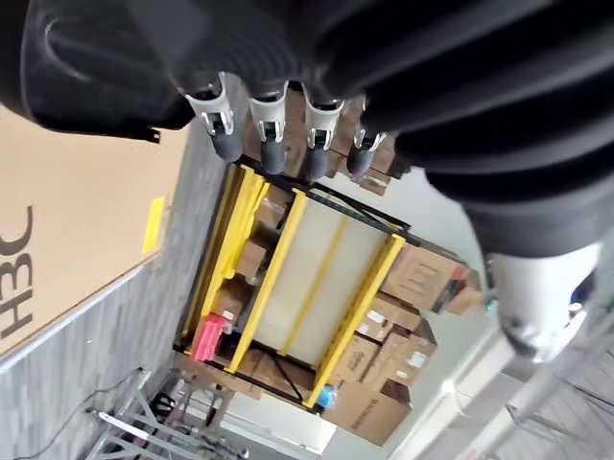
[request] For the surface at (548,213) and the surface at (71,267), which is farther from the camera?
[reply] The surface at (71,267).
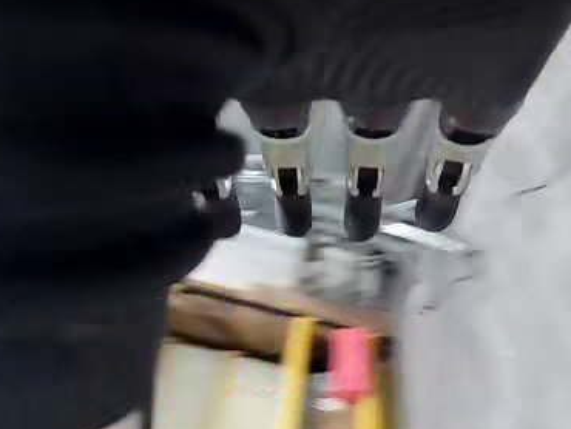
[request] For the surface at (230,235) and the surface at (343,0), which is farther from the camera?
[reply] The surface at (230,235).
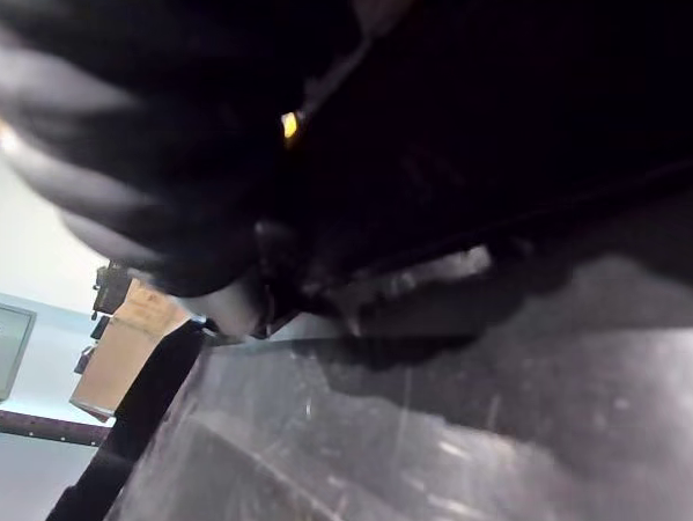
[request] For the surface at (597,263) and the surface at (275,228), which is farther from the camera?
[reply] The surface at (275,228).
